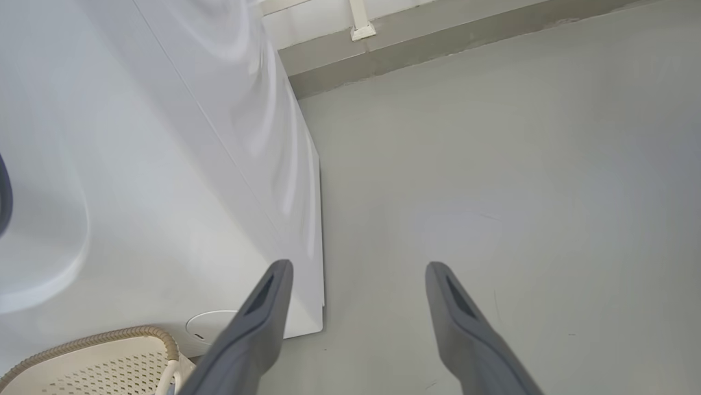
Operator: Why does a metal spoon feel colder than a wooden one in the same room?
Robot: Metal conducts heat away from your hand faster than wood does, so it feels colder even at the same temperature.
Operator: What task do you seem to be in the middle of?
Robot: I seem to be doing laundry, working near a white front-loading machine and a basket.
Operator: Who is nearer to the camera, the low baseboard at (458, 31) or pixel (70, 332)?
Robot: pixel (70, 332)
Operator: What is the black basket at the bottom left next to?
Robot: The basket is actually cream or beige with a tan rim, and it is next to a large white appliance.
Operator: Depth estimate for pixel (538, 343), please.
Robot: 364 mm
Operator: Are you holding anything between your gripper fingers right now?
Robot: No, the gap between my two gripper fingers is empty.
